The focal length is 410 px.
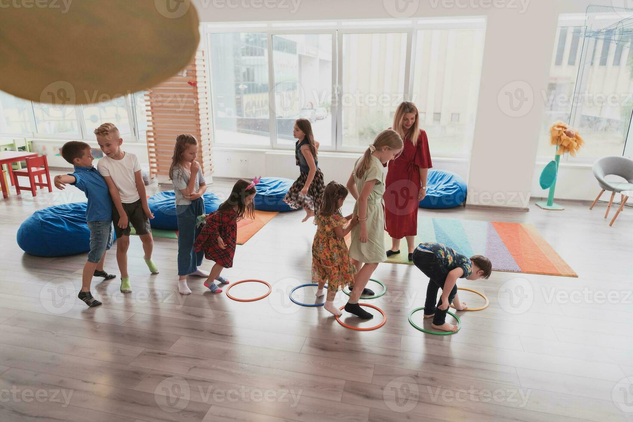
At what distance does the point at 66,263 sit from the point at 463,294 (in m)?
3.67

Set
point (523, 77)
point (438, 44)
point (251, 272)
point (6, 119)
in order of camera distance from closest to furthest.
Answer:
1. point (251, 272)
2. point (523, 77)
3. point (438, 44)
4. point (6, 119)

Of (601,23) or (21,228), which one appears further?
(601,23)

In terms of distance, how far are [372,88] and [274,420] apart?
222 inches

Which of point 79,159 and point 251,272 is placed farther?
point 251,272

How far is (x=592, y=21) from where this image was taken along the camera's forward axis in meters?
5.64

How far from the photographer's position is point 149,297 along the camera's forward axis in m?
3.33

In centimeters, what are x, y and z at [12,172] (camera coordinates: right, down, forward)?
(-471, -60, 640)

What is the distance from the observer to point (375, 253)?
2.90 m

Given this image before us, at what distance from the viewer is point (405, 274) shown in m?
3.80

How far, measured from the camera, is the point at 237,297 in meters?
3.32

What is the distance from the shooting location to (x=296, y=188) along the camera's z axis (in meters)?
4.62

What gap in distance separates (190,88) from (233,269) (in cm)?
398

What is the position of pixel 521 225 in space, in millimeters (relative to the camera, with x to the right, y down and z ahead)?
(2556, 185, 5141)

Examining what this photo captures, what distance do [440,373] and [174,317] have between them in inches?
74.6

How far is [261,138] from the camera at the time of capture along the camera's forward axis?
755cm

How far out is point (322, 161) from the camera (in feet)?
22.5

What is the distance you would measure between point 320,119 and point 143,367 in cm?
540

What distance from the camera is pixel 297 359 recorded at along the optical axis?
103 inches

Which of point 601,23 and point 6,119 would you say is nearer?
point 601,23

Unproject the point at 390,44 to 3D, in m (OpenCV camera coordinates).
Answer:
(1.16, -2.61, 6.45)

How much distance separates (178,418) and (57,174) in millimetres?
7367

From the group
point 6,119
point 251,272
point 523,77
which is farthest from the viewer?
point 6,119
